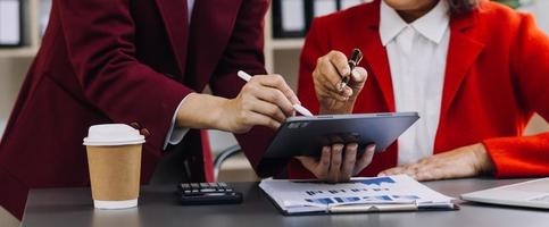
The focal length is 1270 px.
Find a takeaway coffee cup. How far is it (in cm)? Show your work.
Position in the image: (114, 165)
Opposite edges: (111, 124), (116, 208)
Size in the image = sqrt((116 - 111)^2 + (208 - 124)^2) = 84 px
Real size ≈ 12.1 cm
Depth = focal length * real size / size in the image = 1270 * 12.1 / 84 = 182.9 cm
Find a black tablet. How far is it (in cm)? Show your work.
Position in the image: (338, 132)
Opposite edges: (271, 142), (418, 117)
Size in the image = sqrt((418 - 271)^2 + (142 - 117)^2) = 149 px
Real size ≈ 22.7 cm
Depth = focal length * real size / size in the image = 1270 * 22.7 / 149 = 193.5 cm
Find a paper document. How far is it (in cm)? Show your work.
Position in the image: (355, 195)
Opposite edges: (259, 186), (452, 198)
Size in the image = sqrt((452 - 259)^2 + (198 - 186)^2) = 193 px
Real size ≈ 28.5 cm
Depth = focal length * real size / size in the image = 1270 * 28.5 / 193 = 187.5 cm
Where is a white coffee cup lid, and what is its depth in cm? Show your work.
Position in the image: (113, 135)
Opposite edges: (88, 135), (143, 136)
Size in the image = sqrt((143 - 88)^2 + (136 - 135)^2) = 55 px
Real size ≈ 7.9 cm
Depth = focal length * real size / size in the image = 1270 * 7.9 / 55 = 182.4 cm
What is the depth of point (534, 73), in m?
2.488
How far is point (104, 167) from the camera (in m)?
1.813
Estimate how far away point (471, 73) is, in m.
2.515
